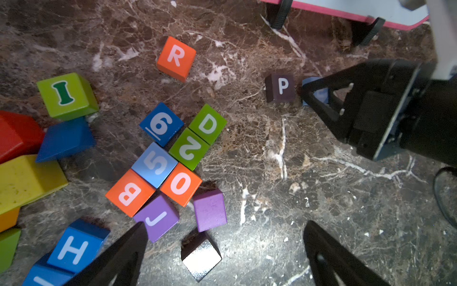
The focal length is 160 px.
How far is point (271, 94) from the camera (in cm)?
18.9
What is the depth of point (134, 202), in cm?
14.4
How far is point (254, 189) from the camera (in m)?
0.190
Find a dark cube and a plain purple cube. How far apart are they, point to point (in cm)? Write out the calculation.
Dark cube: at (200, 256), depth ≈ 15.6 cm
Plain purple cube: at (210, 210), depth ≈ 16.1 cm
Offset in the image plane ≈ 4.1 cm
Depth offset = 16.1 − 15.6 = 0.5 cm
Total distance = √(offset in the image plane² + depth offset²) = √(4.1² + 0.5²) = 4.1 cm
